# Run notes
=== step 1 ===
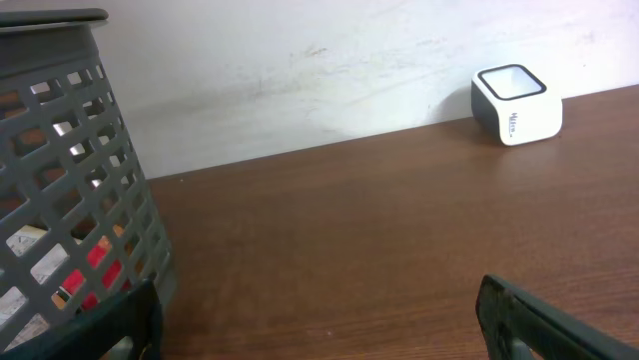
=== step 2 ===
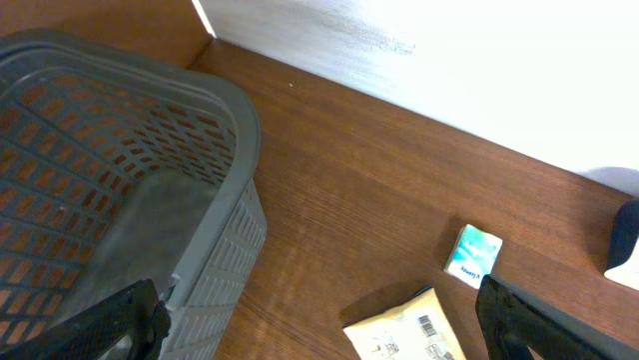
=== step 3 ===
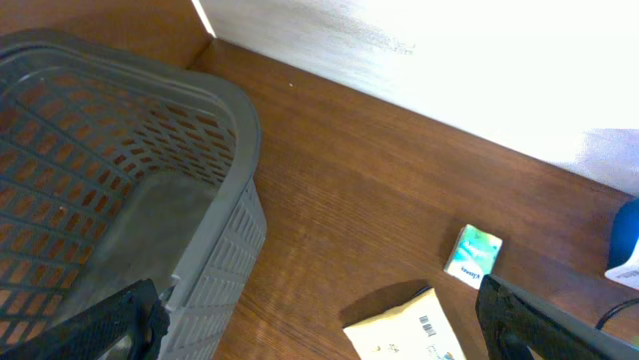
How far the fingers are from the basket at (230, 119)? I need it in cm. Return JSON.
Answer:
{"estimate_cm": 19.7}
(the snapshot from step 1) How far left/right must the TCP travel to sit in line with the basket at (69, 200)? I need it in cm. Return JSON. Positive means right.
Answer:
{"right_cm": -18.3}
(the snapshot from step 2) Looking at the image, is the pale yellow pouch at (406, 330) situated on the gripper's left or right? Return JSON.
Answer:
{"estimate": "right"}
